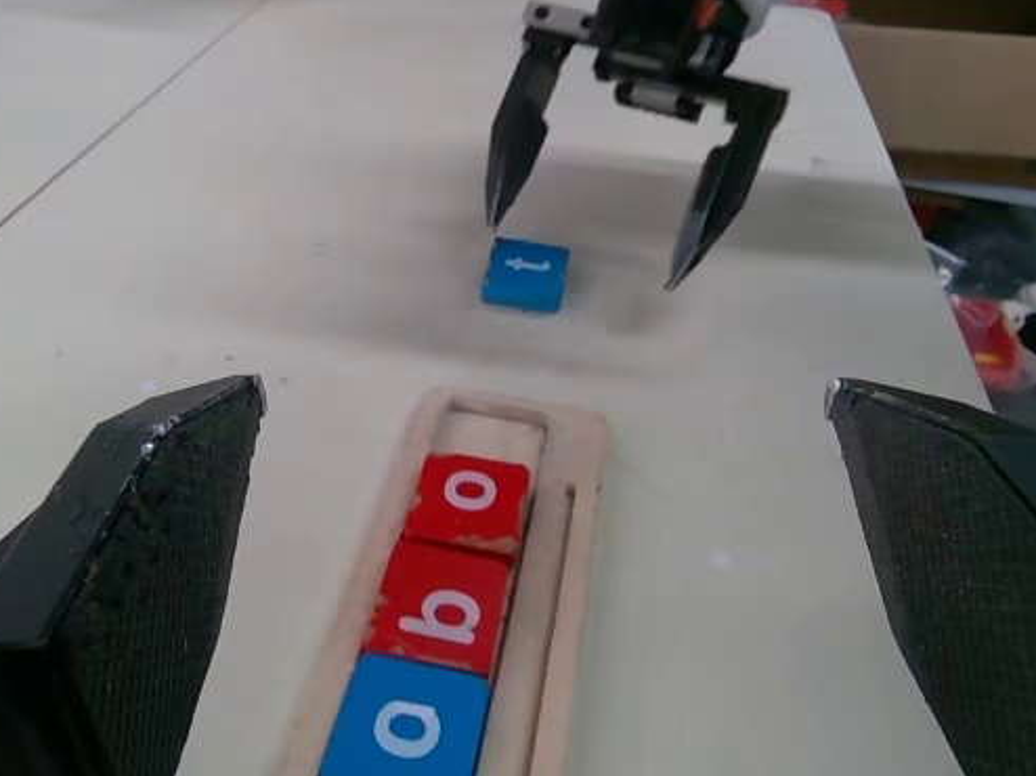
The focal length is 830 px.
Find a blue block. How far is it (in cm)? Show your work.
Pixel: (403, 747)
Edges: (339, 718), (478, 751)
Size in pixels = √((478 − 339)² + (751 − 718)²) = 143 px
True size ≈ 3.0 cm
Distance = focal length × true size / size in pixels = 830 × 3.0 / 143 = 17.4 cm
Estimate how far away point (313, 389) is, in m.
0.26
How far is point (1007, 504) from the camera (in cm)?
7.0
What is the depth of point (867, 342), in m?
0.30
